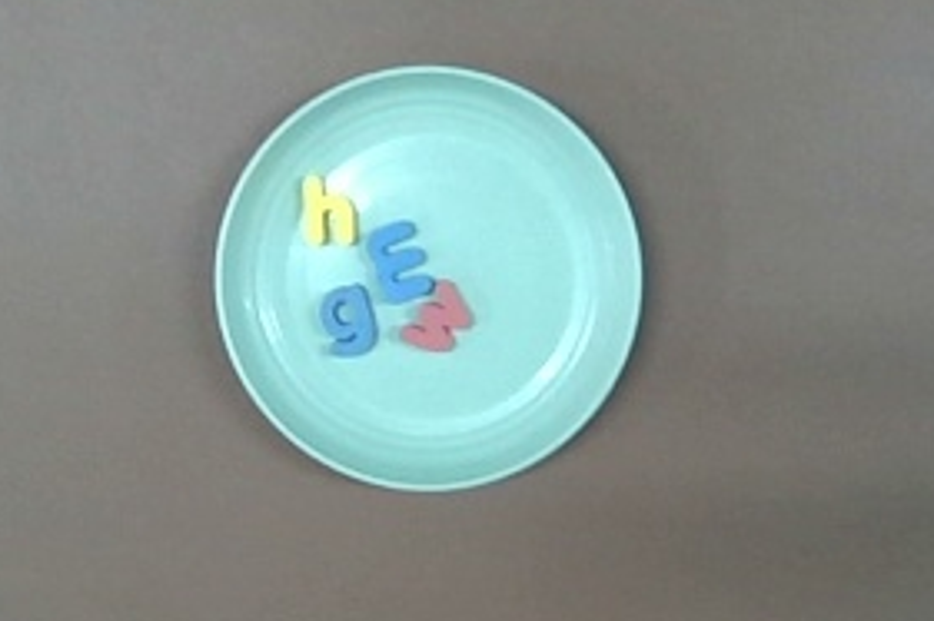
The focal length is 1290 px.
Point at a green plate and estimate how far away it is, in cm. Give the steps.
Pixel: (533, 244)
Opposite edges: (214, 278), (643, 278)
Span in pixels = 643 - 214 = 429 px
Actual span ~ 20.2 cm
Distance = focal length * actual span / span in pixels = 1290 * 20.2 / 429 = 60.7 cm
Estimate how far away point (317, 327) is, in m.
0.626
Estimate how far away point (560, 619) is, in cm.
64.7
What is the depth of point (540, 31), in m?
0.616
